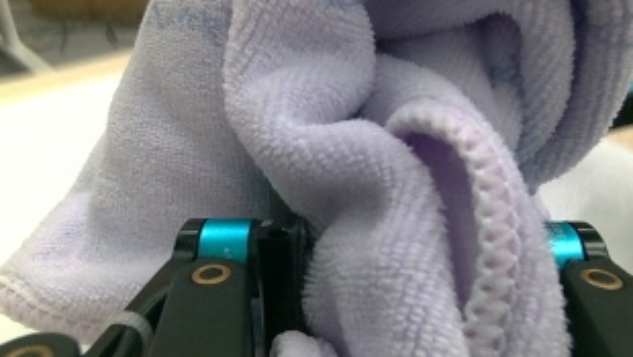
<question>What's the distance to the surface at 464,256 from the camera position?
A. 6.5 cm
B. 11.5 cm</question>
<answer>A. 6.5 cm</answer>
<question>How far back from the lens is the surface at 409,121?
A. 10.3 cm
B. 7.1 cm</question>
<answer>B. 7.1 cm</answer>
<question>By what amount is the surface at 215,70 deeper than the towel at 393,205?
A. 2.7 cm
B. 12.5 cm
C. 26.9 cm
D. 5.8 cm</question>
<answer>A. 2.7 cm</answer>
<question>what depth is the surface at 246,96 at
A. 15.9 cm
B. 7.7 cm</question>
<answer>B. 7.7 cm</answer>
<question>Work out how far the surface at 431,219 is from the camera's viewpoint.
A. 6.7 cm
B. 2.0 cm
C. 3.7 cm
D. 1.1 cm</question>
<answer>A. 6.7 cm</answer>
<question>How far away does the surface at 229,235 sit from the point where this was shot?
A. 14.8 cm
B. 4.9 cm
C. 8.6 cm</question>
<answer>C. 8.6 cm</answer>
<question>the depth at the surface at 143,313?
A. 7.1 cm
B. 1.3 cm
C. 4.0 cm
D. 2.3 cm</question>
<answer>A. 7.1 cm</answer>
